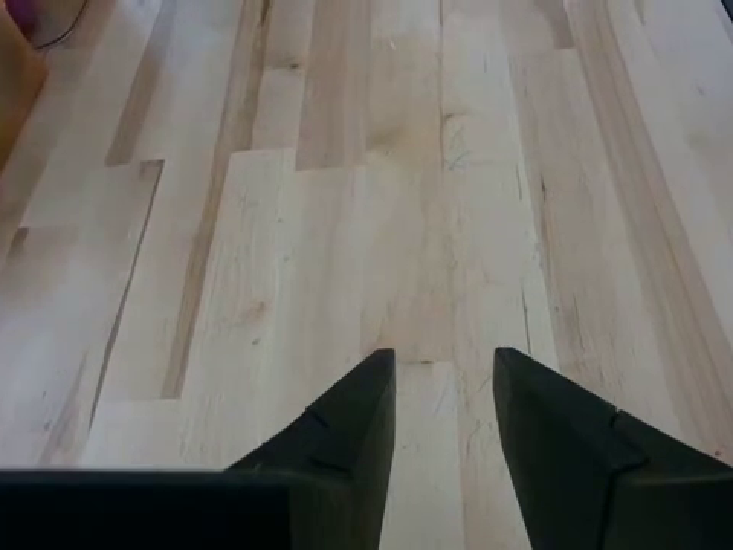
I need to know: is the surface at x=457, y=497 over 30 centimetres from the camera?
No

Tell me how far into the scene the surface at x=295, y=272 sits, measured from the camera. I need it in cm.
Somewhere near 26.4 centimetres.

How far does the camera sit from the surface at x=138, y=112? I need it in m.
Somewhere near 0.352 metres.

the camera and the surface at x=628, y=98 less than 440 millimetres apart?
Yes

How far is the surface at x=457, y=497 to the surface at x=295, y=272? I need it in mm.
It comes to 135 millimetres.

